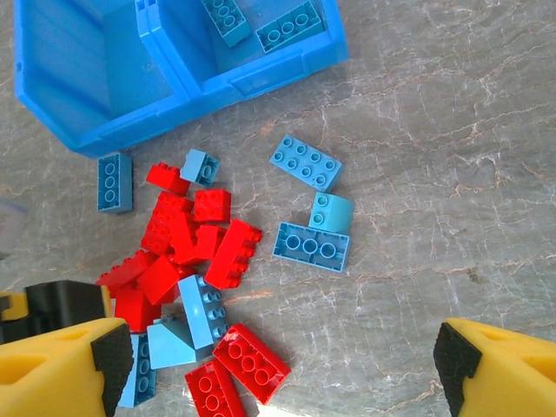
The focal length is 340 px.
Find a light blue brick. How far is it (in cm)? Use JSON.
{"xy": [115, 199], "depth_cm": 37.4}
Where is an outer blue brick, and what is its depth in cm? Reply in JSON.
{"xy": [298, 158], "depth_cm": 32.2}
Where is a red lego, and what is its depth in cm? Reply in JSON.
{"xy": [246, 356], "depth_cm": 29.5}
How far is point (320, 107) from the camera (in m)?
0.346
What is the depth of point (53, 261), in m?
0.409
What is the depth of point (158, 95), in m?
0.408
